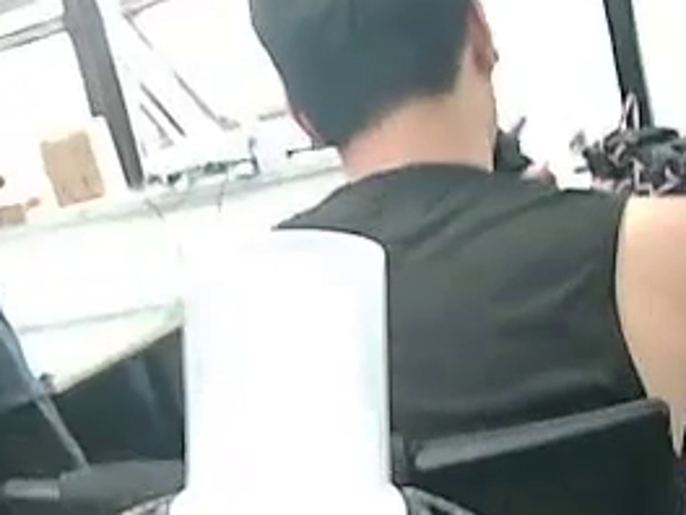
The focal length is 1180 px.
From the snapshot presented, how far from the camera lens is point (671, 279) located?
728 millimetres

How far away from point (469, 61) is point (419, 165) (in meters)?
0.09

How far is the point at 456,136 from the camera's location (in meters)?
0.85

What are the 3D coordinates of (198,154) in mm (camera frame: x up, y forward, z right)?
(169, 1947, -237)

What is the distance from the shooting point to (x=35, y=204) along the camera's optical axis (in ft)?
6.71

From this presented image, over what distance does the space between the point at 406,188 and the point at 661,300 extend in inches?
7.47

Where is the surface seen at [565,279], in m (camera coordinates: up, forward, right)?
(-0.014, 0.735, 0.139)

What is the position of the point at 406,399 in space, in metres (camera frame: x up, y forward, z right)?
(-0.089, 0.735, 0.040)

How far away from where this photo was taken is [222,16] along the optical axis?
1.88m

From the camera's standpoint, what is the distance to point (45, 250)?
2.01 m

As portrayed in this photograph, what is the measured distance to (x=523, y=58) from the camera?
1753 mm

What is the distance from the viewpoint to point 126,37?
195.3 centimetres

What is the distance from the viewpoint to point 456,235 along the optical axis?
769 mm

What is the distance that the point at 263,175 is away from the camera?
5.973ft
